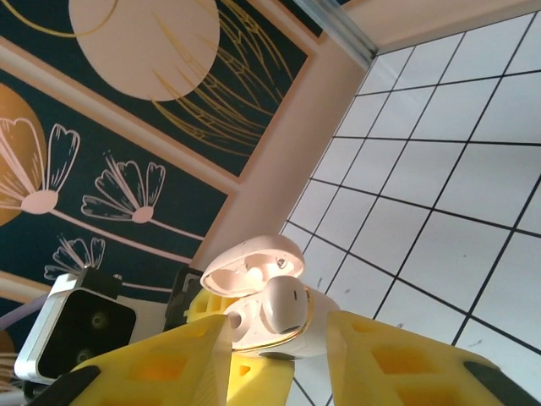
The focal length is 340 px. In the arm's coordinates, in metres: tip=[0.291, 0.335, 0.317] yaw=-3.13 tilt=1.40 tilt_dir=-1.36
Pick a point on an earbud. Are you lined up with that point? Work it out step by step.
Earbud: pixel (284, 299)
Going straight down, the gripper lands: below the image
Error right in the image ≈ -0.011 m
Error up in the image ≈ 0.020 m
Image right, in the arm's axes = (cos(yaw), sin(yaw)) = (cos(-3.13), sin(-3.13)) = (-1.000, -0.012)
Image up, in the arm's axes = (-sin(yaw), cos(yaw)) = (0.012, -1.000)
Move = error right × image right + error up × image up = -0.011 × (-1.000, -0.012) + 0.020 × (0.012, -1.000) = (0.011, -0.020) m
Target = tip + move = (0.291, 0.335) + (0.011, -0.020) = (0.302, 0.315) m
Distance to move = √(0.011² + (-0.020)²) = 0.023 m
Lined up (within 0.02 m)? 0.023 ≥ 0.02, so no
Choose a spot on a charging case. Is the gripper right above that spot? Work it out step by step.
Charging case: pixel (239, 274)
Going straight down, the gripper lands: below the image
Error right in the image ≈ -0.034 m
Error up in the image ≈ 0.044 m
Image right, in the arm's axes = (cos(yaw), sin(yaw)) = (cos(-3.13), sin(-3.13)) = (-1.000, -0.012)
Image up, in the arm's axes = (-sin(yaw), cos(yaw)) = (0.012, -1.000)
Move = error right × image right + error up × image up = -0.034 × (-1.000, -0.012) + 0.044 × (0.012, -1.000) = (0.035, -0.044) m
Target = tip + move = (0.291, 0.335) + (0.035, -0.044) = (0.326, 0.291) m
Distance to move = √(0.035² + (-0.044)²) = 0.056 m
Lined up (within 0.02 m)? 0.056 ≥ 0.02, so no
